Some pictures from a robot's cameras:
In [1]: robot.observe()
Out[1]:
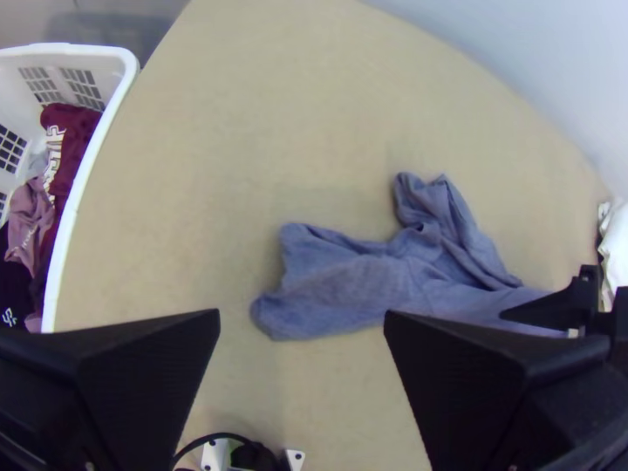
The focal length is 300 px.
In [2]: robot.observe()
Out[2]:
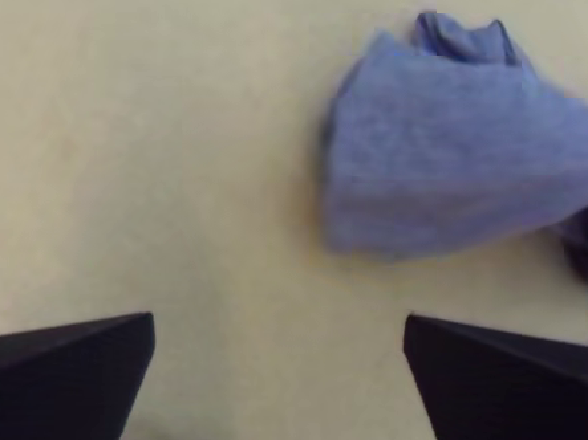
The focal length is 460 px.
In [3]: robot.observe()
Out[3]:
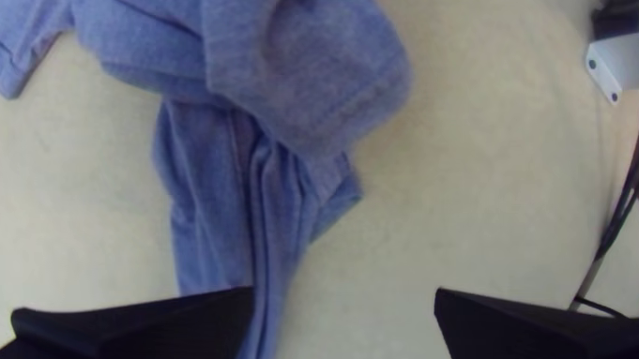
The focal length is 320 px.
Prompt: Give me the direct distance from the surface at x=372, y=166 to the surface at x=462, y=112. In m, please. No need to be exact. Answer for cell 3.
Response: 0.06

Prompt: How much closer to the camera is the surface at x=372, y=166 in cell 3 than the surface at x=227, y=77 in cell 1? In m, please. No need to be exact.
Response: 0.15

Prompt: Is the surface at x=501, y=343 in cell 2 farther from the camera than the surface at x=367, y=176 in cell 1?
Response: no

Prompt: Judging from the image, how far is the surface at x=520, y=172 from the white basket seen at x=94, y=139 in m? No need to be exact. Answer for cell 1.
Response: 0.64

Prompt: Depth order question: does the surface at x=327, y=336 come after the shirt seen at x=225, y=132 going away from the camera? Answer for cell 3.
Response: yes

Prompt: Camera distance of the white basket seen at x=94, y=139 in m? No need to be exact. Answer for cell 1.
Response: 0.27

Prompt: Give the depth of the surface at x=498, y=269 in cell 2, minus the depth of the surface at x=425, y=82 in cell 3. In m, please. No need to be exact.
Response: 0.15

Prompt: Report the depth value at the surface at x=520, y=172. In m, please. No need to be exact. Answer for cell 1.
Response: 0.43

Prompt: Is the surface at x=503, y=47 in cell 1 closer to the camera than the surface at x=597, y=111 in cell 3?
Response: no

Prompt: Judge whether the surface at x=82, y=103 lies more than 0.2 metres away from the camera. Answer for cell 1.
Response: yes

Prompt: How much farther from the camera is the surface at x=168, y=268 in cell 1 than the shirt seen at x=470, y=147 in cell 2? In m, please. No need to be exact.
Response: 0.09

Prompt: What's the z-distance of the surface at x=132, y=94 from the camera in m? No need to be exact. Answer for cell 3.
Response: 0.15

